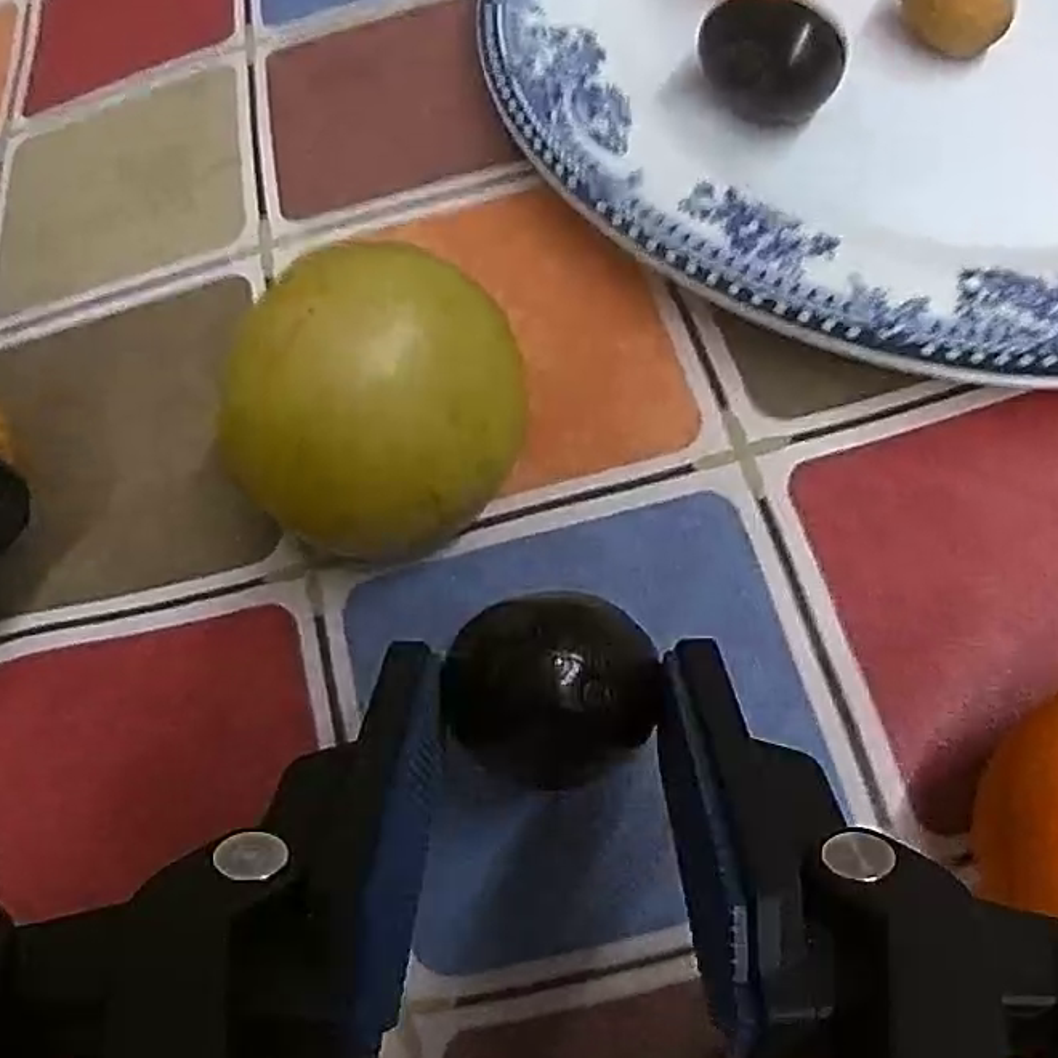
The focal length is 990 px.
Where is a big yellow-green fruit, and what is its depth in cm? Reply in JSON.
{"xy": [371, 419], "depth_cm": 13.6}
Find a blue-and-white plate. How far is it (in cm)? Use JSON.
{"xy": [1057, 209], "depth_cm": 18.0}
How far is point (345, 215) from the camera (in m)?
0.205
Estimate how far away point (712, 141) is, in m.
0.194
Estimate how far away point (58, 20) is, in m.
0.268
